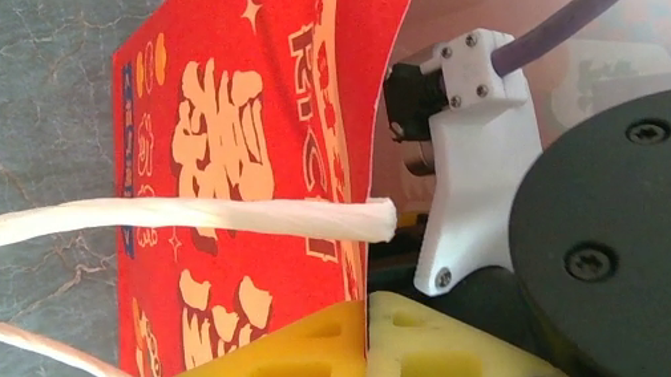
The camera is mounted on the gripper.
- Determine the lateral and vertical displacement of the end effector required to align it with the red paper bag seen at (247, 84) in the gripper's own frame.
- Shift it 3.7 centimetres left and 1.9 centimetres up.
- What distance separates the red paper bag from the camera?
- I'd estimate 14.8 centimetres.
